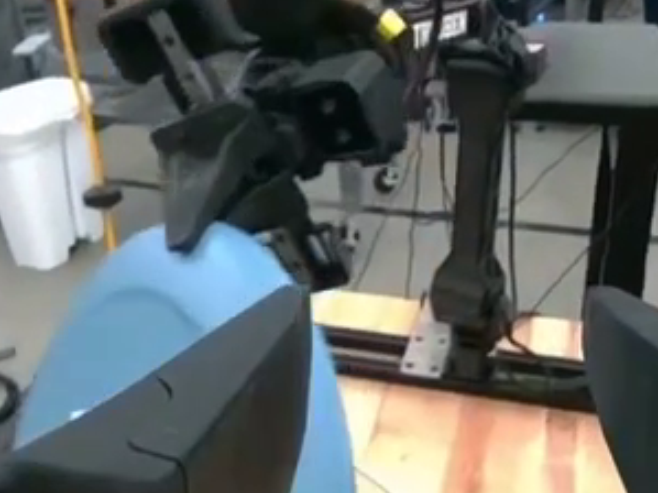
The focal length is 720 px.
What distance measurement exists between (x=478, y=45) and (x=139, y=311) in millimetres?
450

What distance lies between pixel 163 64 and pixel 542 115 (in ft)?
3.11

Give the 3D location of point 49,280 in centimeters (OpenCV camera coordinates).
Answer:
(-108.8, 12.9, 290.2)

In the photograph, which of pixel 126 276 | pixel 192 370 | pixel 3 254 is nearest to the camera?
pixel 192 370

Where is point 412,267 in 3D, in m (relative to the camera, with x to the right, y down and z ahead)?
(0.305, 0.074, 2.566)

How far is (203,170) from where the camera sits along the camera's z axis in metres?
0.34

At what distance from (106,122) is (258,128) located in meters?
2.89

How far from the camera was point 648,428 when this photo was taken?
8.8 centimetres

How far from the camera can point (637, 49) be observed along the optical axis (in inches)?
54.66

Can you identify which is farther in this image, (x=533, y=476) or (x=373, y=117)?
(x=533, y=476)

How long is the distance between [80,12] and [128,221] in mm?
931

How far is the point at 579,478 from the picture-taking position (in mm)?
740

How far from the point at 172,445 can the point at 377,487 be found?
729 millimetres

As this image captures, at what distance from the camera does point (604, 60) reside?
51.96 inches

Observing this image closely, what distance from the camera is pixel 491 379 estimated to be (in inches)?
33.79

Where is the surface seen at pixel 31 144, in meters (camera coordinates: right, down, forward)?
(-1.074, -0.376, 2.665)

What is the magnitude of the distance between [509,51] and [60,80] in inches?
109.25

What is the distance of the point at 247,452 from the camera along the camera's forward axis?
0.08m

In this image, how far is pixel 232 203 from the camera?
13.69 inches

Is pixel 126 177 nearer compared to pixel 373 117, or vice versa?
pixel 373 117

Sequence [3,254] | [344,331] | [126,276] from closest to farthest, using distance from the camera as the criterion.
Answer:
[126,276] < [344,331] < [3,254]

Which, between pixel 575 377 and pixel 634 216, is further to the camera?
pixel 634 216

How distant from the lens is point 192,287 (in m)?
0.31
